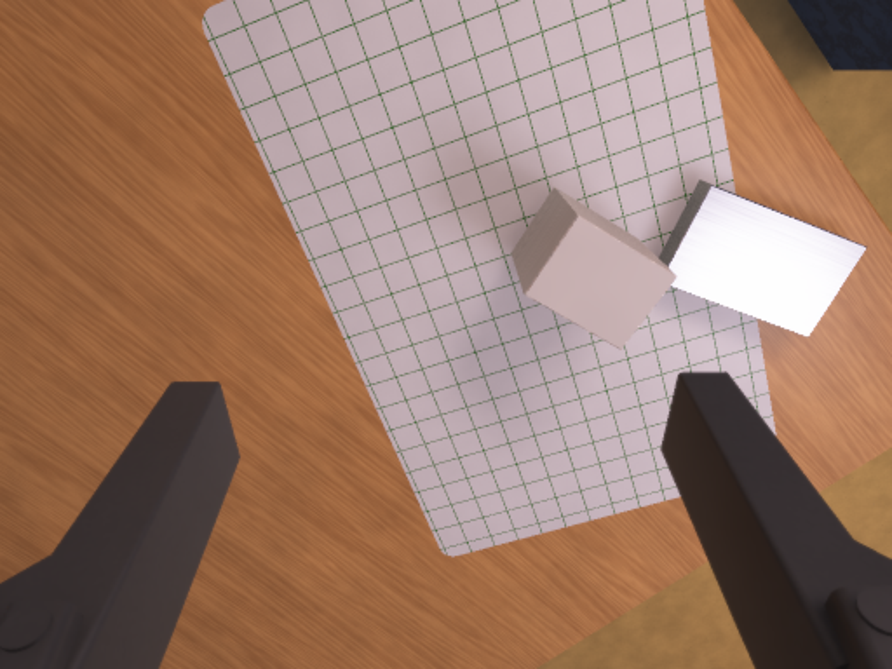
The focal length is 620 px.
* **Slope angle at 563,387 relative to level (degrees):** 0°
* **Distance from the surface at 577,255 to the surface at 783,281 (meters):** 0.18 m
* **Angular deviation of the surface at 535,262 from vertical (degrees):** 1°
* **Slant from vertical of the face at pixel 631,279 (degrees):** 90°
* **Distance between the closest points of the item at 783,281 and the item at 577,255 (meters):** 0.02 m
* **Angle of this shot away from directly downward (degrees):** 23°
